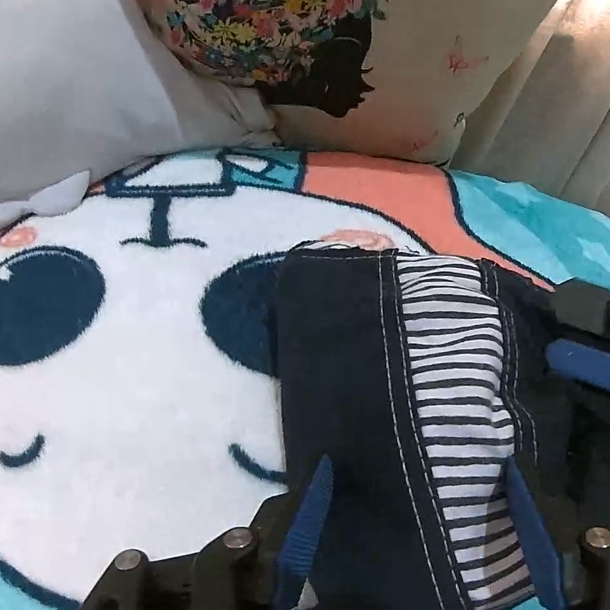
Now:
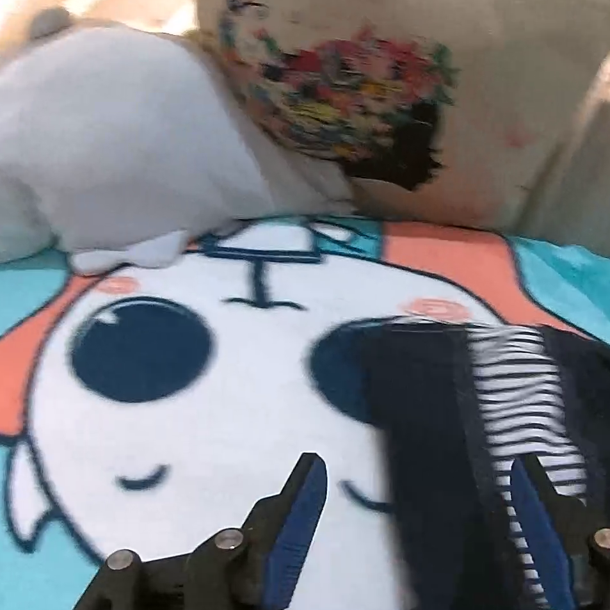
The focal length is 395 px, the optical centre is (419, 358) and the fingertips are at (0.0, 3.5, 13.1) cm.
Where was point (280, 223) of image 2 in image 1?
[192, 156]
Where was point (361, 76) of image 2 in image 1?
out of view
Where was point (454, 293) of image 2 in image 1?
[382, 225]
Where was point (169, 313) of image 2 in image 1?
[64, 262]
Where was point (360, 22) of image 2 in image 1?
out of view
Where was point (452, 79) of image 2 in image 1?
out of view
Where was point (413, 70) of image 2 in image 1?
out of view
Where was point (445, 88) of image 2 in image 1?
[376, 1]
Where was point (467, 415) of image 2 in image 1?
[390, 361]
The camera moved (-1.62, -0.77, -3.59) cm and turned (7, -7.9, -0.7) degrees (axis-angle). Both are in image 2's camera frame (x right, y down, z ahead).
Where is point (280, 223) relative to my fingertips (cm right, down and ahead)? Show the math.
Same point in image 1: (192, 156)
Lens distortion: too large to triangulate
Estimated depth ≈ 31.3 cm
Right of the camera ≈ -12.0 cm
Down from the camera ≈ -11.7 cm
From the fingertips = (right, down, depth) − fingertips = (-12.0, -11.7, 31.3) − (0.0, 3.5, 13.1) = (-12.0, -15.2, 18.2) cm
Between the fingers? no
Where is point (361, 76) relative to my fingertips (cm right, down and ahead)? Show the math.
Same point in image 1: out of view, so can't triangulate
Estimated depth ≈ 22.6 cm
Right of the camera ≈ -4.1 cm
Down from the camera ≈ -20.0 cm
From the fingertips = (right, down, depth) − fingertips = (-4.1, -20.0, 22.6) − (0.0, 3.5, 13.1) = (-4.1, -23.5, 9.5) cm
Between the fingers? no
